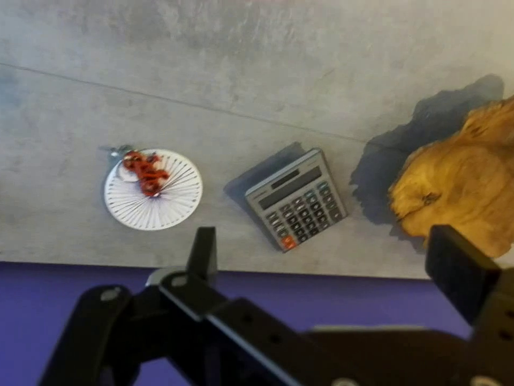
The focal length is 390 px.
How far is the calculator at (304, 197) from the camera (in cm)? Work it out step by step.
Real span ≈ 10.1 cm
Edges: (263, 224), (332, 180)
Span in pixels = sqrt((332 - 263)^2 + (224 - 180)^2) = 82 px
Distance from the camera = focal length * real span / span in pixels = 390 * 10.1 / 82 = 48.0 cm
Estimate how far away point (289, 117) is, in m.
0.433
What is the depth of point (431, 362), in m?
0.085
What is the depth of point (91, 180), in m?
0.410
